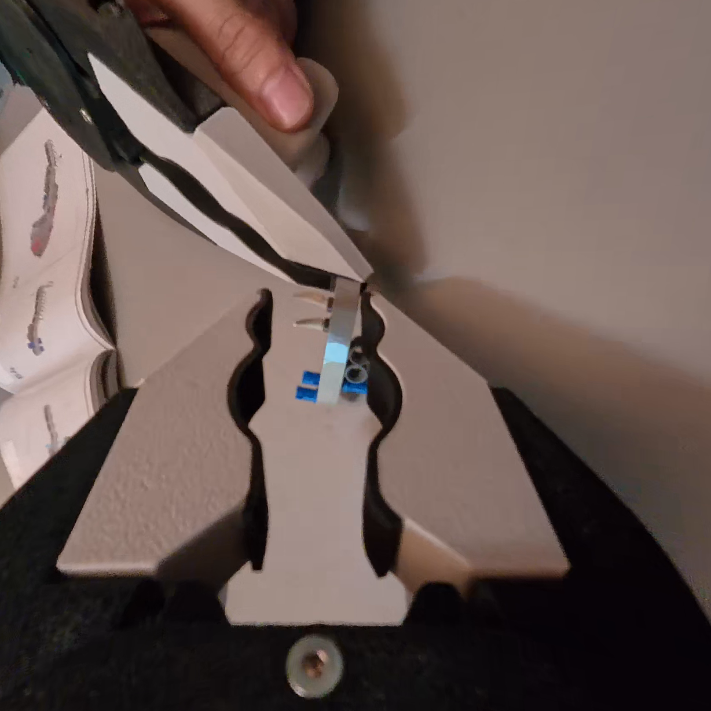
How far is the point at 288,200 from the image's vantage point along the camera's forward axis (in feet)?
0.439

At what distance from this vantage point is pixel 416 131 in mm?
170

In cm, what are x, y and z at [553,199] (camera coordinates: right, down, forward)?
(6.0, -4.8, 14.7)

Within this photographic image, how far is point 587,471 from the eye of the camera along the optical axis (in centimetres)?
8.2

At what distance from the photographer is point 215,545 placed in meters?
0.067

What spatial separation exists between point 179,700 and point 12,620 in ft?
0.084

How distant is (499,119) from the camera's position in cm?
15.6

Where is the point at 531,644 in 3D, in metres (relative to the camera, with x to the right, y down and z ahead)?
(0.021, 0.034, 0.058)

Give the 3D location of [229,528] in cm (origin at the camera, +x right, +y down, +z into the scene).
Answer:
(-1.9, 2.6, 6.8)

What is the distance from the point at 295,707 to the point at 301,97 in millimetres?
145

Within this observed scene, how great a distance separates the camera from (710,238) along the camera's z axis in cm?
12.9

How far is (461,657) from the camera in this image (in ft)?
0.172

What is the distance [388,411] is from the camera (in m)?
0.107

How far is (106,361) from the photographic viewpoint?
0.840 feet
